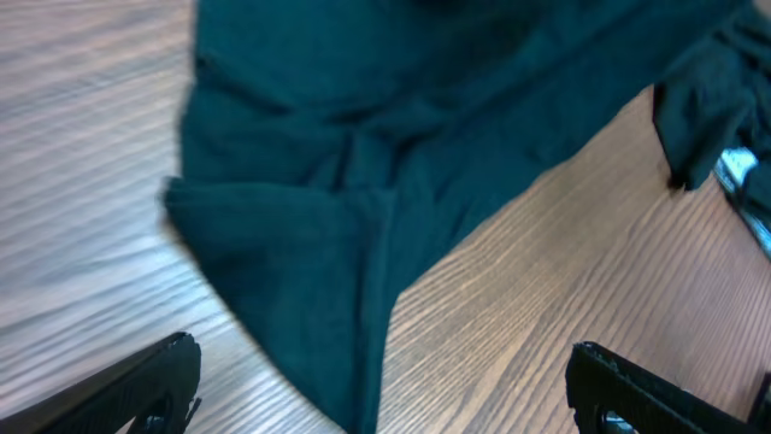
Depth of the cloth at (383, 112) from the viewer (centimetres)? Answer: 26.9 cm
